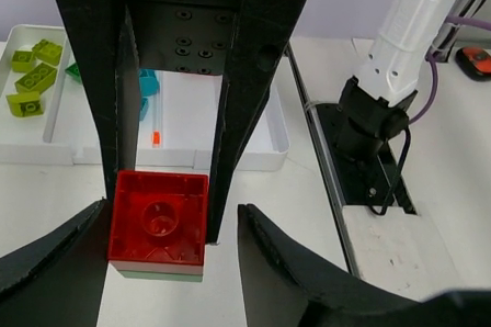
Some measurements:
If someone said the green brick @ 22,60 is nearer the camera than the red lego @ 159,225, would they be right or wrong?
Wrong.
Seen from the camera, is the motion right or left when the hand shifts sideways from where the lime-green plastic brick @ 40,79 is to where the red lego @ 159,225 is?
Right.
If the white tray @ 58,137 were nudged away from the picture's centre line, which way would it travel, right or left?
Left.
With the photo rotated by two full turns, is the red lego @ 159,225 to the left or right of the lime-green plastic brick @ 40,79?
Right.
